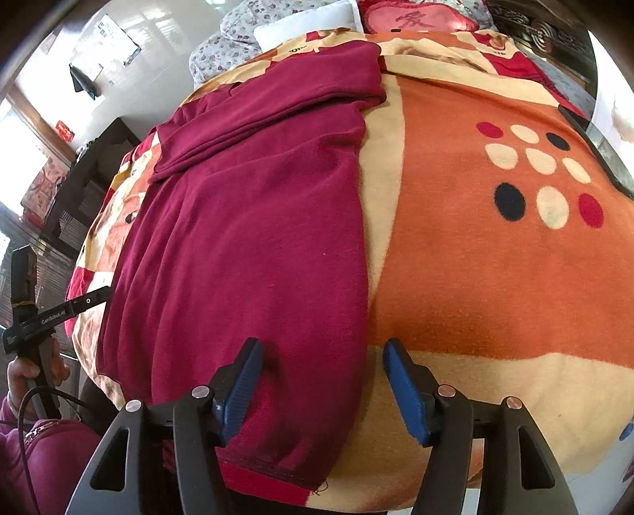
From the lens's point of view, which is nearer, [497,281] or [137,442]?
[137,442]

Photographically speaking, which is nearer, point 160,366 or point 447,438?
point 447,438

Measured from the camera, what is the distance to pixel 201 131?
28.2 cm

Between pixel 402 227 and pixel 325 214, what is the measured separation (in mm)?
51

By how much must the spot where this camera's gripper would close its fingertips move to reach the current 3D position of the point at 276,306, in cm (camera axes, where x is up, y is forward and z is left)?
(2.2, 1.4, 2.6)

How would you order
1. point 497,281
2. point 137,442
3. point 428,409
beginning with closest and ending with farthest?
1. point 137,442
2. point 428,409
3. point 497,281

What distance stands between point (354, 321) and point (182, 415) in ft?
0.30

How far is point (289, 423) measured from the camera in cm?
11.2

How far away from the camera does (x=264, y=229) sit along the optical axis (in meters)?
0.17

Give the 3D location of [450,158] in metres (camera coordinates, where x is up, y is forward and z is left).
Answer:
(0.100, 0.160, -0.108)

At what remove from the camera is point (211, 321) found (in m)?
0.16

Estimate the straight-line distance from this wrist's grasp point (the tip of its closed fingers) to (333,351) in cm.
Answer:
1.0

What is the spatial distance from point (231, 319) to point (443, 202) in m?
0.16

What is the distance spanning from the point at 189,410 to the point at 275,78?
1.257 feet

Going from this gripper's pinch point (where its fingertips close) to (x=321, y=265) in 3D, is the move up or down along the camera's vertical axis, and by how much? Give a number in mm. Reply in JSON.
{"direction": "up", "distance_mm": 46}

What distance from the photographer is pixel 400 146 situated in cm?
18.1

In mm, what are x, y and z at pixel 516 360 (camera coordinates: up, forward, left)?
(-44, 98, -110)

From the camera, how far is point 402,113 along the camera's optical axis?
7.84 inches

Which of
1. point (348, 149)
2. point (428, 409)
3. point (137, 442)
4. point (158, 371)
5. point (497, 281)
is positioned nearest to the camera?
point (137, 442)

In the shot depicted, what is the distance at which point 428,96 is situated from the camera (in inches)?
7.80

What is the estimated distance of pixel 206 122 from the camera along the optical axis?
0.939 ft

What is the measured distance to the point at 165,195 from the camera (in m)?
0.28

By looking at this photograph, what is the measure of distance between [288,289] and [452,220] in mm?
115

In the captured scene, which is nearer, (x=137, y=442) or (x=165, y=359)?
(x=137, y=442)

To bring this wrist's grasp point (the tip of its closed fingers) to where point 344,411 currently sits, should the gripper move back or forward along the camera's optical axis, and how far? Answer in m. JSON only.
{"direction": "back", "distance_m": 0.019}

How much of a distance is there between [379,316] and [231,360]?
91 mm

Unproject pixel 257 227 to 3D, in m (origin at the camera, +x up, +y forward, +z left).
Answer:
(0.040, 0.174, 0.045)
